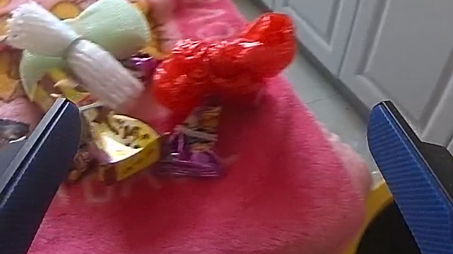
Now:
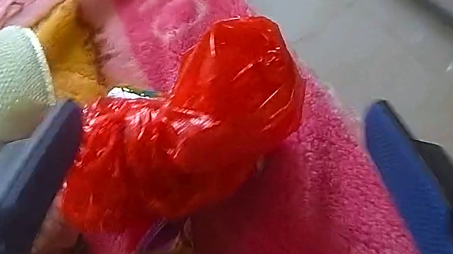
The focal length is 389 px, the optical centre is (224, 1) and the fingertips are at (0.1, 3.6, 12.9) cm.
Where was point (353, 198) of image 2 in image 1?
[302, 129]
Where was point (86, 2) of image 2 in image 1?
[157, 6]
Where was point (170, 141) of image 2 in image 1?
[237, 51]
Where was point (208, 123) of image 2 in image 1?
[259, 44]
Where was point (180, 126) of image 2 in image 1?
[244, 44]
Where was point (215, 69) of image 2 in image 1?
[265, 26]
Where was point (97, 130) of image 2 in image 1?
[195, 44]
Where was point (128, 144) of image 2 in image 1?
[213, 50]
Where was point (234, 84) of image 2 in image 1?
[271, 36]
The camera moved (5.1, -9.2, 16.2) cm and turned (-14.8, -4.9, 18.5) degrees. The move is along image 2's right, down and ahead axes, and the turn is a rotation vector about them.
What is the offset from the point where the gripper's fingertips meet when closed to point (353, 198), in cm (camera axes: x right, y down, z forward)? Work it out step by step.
Match in image 1: (302, 129)
Lens distortion: too large to triangulate
Depth: about 15.1 cm
Right of the camera: about 5.8 cm
Down from the camera: about 8.8 cm
From the fingertips = (right, down, depth) - fingertips = (5.8, 8.8, 15.1) - (0.1, 3.6, 12.9) = (5.7, 5.2, 2.2) cm
Would closing now pinch that exact spot? no
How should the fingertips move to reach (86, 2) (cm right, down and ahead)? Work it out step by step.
Match in image 1: (157, 6)
Lens distortion: small
Without the rotation = (157, 6) rotated by (14.8, 4.9, -18.5) degrees = (178, -78)
Parallax in x = 178 - 86 = 92 px
Pixels from centre = 178 - 224 = -46 px
Depth = (focal length * move right - pixels from centre * move ahead) / parallax = (389 * 5.1 - (-46) * 16.2) / 92 = (1983.9 - (-745.2)) / 92 = 2729.1 / 92 = 29.7 cm
Right of the camera: about -10.9 cm
Down from the camera: about 0.0 cm
From the fingertips = (right, down, depth) - fingertips = (-10.9, 0.0, 29.7) - (0.1, 3.6, 12.9) = (-11.0, -3.6, 16.8) cm
Would closing now pinch that exact spot? no
